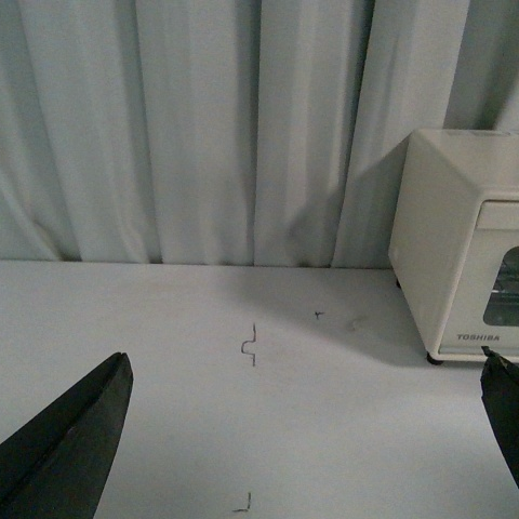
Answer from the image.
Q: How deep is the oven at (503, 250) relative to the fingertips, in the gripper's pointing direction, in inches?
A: around 9 inches
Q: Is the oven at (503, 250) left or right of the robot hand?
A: right
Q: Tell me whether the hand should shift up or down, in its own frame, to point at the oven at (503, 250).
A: down
